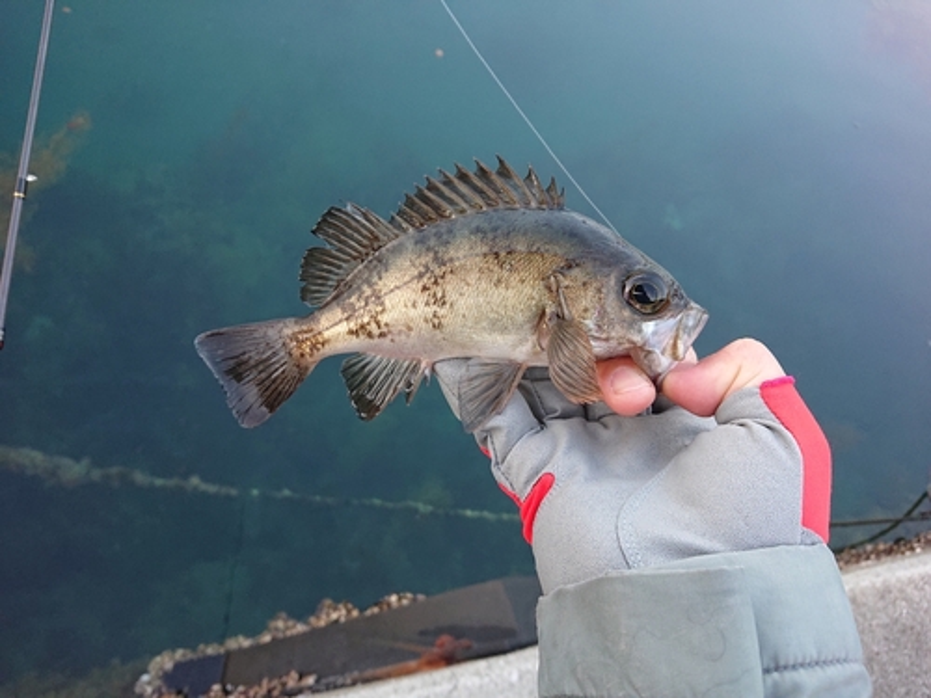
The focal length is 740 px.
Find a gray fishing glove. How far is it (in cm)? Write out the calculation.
Location: (654, 475)
Edge pixels: (494, 471), (825, 483)
Size in pixels = √((825 − 494)² + (483 − 471)²) = 331 px
Real size ≈ 11.0 cm
Distance from the camera = focal length × real size ÷ size in pixels = 740 × 11.0 ÷ 331 = 24.6 cm
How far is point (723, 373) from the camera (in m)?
0.26
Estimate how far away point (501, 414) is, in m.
0.30
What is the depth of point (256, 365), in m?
0.31
